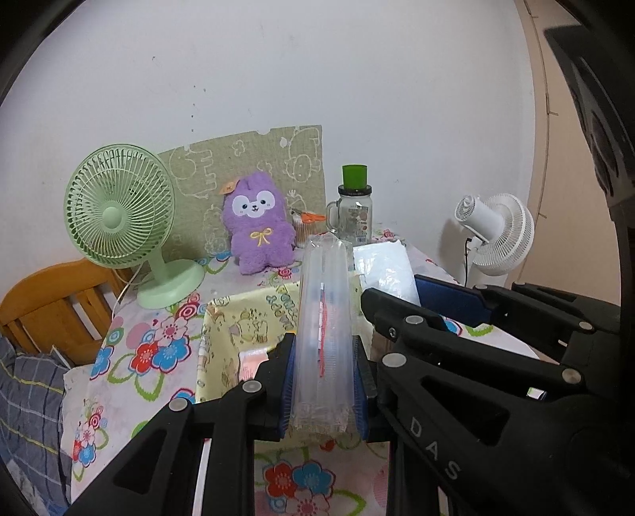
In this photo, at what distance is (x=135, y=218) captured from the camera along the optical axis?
0.291 metres

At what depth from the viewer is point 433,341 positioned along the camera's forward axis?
0.071 meters

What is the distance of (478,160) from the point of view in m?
0.693

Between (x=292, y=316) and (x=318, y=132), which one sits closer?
(x=292, y=316)

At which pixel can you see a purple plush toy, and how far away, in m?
(258, 226), 0.469 m

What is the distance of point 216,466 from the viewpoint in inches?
1.68

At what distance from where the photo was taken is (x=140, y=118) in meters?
0.350

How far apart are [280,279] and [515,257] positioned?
67.1cm

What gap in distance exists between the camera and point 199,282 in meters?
0.475

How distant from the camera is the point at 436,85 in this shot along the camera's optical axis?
0.511 metres

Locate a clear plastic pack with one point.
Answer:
[325, 317]

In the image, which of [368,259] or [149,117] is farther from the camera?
[149,117]

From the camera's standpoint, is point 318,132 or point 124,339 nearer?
point 124,339

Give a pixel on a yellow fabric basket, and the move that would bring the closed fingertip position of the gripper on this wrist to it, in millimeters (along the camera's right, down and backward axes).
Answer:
(226, 345), offset (-109, 45, -134)

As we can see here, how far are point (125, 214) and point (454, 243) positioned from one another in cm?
101.4

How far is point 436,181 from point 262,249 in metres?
0.597

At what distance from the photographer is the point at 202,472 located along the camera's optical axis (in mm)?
174

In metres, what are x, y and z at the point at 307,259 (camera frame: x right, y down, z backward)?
(-0.007, -0.010, -0.136)

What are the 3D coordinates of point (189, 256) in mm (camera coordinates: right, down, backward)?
(-336, -56, -568)

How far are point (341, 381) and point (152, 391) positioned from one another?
0.318 meters
